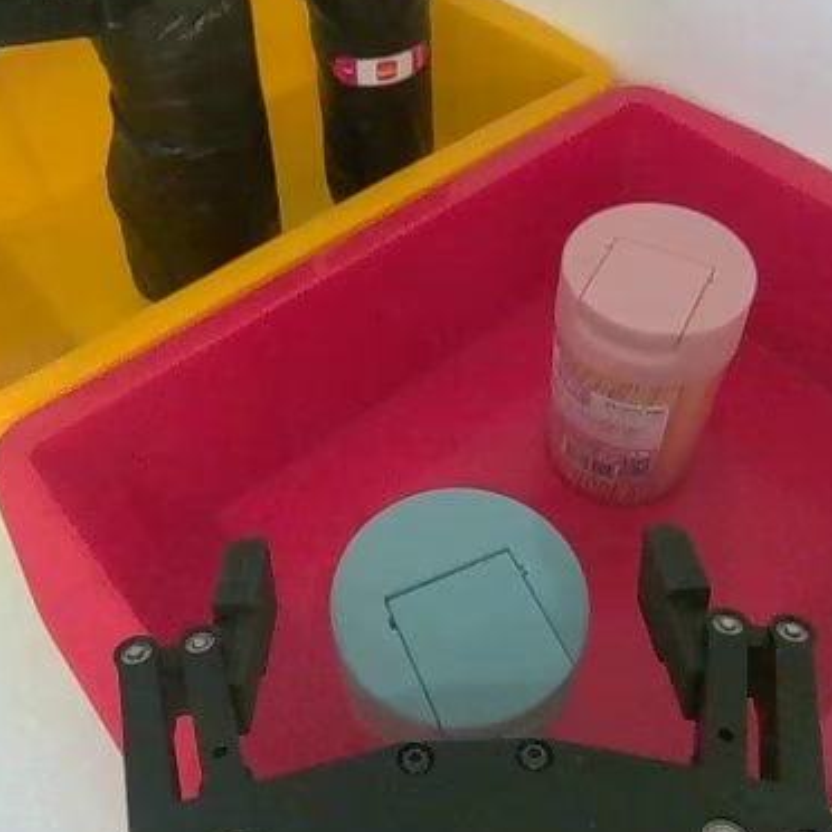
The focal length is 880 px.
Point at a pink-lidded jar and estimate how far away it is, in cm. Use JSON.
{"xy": [647, 352], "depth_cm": 21.7}
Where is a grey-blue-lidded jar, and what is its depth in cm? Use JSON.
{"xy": [459, 620], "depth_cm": 16.2}
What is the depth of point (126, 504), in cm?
24.5
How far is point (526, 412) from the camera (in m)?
0.297
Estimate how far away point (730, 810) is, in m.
0.096
